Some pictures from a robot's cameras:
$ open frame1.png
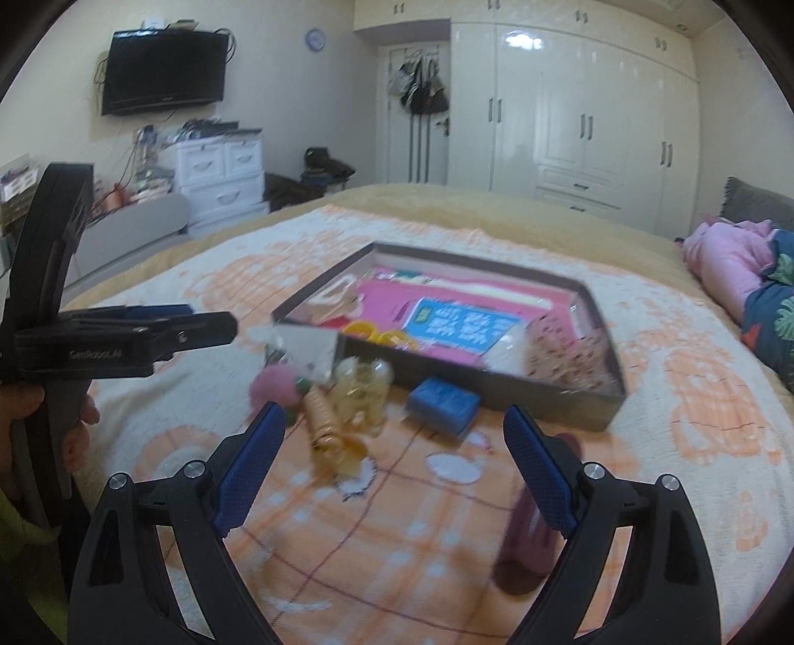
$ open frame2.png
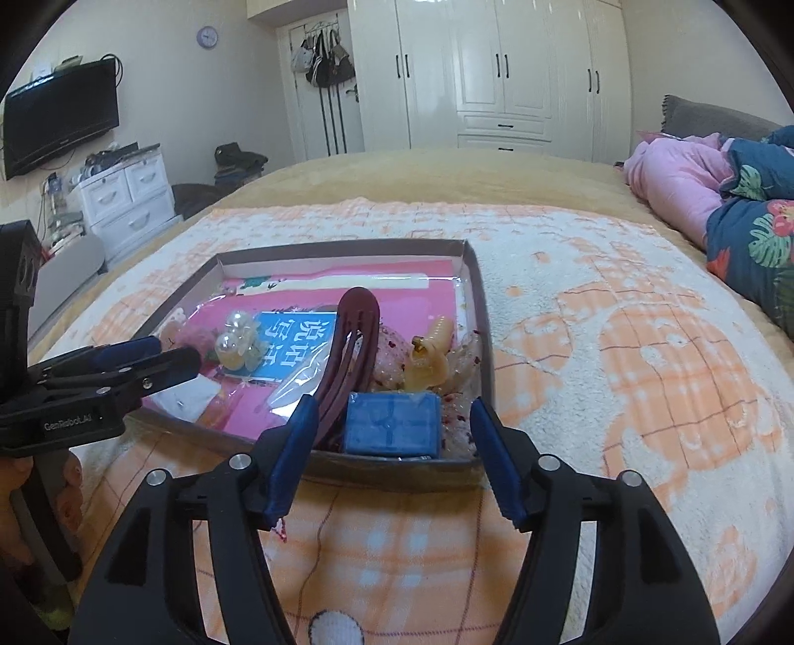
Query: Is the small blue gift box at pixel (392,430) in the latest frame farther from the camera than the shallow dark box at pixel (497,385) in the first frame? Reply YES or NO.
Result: NO
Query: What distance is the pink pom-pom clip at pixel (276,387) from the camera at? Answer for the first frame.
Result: 18.5 cm
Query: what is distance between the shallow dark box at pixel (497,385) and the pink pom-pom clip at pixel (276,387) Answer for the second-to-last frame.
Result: 14.9 cm
